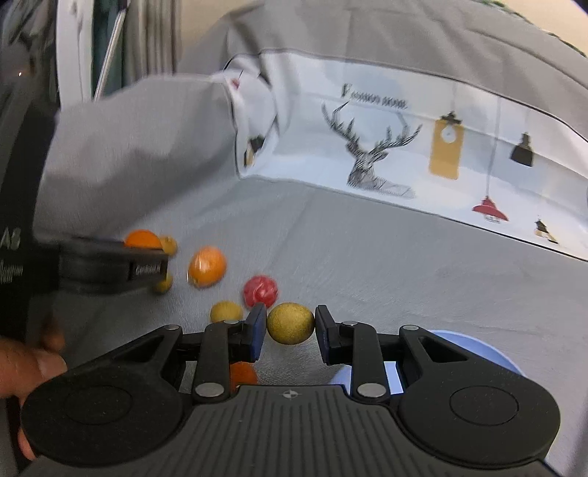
In camera coordinates, the deer-print cushion has a depth of 48.8 cm.
In camera coordinates, the red fruit at (260, 291) has a depth of 23.8 cm.
In camera coordinates, the yellow-green fruit at (290, 323) has a depth of 13.1 cm.
In camera coordinates, the small yellow fruit at (226, 311) has a depth of 22.2 cm.
In camera coordinates, the blurred orange fruit at (207, 266) has a depth of 25.5 cm.
For the blurred orange fruit at (207, 266), the width is 4.4 cm.
